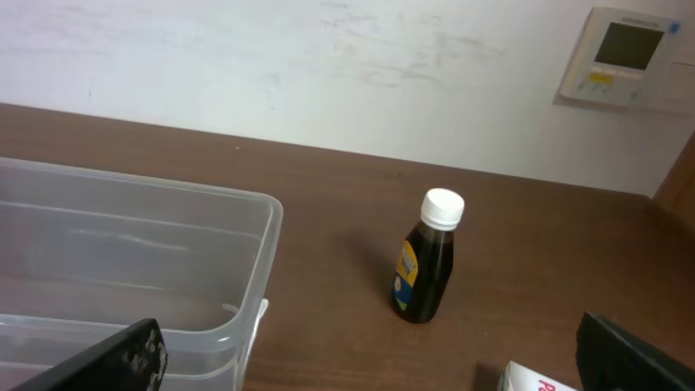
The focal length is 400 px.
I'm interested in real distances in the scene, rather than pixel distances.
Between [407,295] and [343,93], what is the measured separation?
0.36 metres

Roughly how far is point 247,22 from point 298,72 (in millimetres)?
95

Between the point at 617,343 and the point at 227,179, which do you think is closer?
the point at 617,343

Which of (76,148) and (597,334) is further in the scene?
(76,148)

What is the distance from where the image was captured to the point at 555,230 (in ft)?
1.75

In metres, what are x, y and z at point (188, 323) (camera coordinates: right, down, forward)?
(-0.117, 0.095, 0.295)

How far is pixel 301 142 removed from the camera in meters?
0.64

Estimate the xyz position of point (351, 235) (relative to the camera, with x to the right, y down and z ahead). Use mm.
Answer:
(4, 44, 437)

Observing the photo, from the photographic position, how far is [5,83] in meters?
0.58

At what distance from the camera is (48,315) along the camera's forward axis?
0.922 ft

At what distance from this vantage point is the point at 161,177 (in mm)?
488

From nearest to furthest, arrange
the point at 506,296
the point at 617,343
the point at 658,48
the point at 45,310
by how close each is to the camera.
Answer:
the point at 617,343 < the point at 45,310 < the point at 506,296 < the point at 658,48

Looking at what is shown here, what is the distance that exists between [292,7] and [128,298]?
0.42 m

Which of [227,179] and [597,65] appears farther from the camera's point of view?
[597,65]

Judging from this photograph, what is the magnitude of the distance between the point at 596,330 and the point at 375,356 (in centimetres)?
23.8

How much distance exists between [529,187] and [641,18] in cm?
28.4

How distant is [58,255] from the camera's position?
0.995 feet

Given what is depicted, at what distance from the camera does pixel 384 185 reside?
0.56 metres

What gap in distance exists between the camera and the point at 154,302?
0.31 metres

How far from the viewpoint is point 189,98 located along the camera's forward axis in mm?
597

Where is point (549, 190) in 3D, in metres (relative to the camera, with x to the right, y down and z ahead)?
(0.334, -0.009, 0.647)

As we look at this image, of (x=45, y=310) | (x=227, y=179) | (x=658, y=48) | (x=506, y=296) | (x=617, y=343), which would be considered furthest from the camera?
(x=658, y=48)

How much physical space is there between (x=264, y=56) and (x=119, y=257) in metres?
0.37
